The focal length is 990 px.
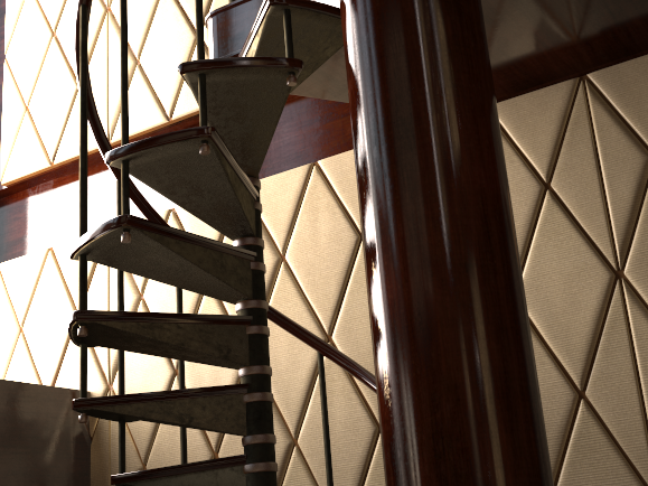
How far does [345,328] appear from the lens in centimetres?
302

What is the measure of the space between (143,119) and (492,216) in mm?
2107

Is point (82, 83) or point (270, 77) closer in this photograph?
point (270, 77)

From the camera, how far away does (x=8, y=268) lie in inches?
154

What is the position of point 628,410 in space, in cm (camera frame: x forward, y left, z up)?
(251, -77, -42)

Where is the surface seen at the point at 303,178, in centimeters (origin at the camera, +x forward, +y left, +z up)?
(323, 7, 21)

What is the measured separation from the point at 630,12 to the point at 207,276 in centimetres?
130

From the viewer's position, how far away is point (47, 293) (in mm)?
3764

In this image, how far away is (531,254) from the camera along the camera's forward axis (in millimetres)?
2745

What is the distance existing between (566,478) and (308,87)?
1287mm

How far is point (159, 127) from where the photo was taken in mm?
3679

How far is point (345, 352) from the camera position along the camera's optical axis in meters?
3.00

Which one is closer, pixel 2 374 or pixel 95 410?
pixel 95 410

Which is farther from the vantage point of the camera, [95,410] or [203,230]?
[203,230]

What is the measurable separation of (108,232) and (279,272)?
1.02m

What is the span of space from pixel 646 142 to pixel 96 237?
145 centimetres

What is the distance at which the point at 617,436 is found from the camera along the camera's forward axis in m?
2.51

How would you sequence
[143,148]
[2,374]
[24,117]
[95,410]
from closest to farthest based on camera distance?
[143,148] → [95,410] → [2,374] → [24,117]

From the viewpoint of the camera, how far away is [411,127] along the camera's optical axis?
1925mm

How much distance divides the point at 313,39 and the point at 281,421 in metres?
1.22

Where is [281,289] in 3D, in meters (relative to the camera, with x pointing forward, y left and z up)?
(3.18, 0.14, -0.15)

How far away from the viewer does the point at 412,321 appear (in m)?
1.82

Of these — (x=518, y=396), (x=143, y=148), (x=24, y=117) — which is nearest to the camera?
(x=518, y=396)
